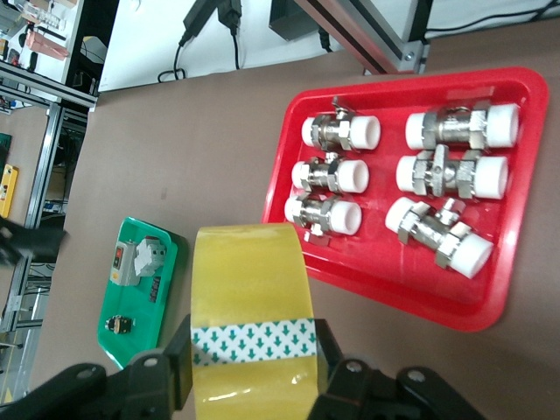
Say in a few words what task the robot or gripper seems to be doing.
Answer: Holding or moving a roll of tape
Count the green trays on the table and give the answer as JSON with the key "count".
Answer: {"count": 1}
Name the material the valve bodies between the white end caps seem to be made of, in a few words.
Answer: Shiny silvery metal
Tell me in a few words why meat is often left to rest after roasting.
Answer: So it keeps its juices
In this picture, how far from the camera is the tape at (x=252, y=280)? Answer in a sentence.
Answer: The depth of the tape at (x=252, y=280) is 149 mm.
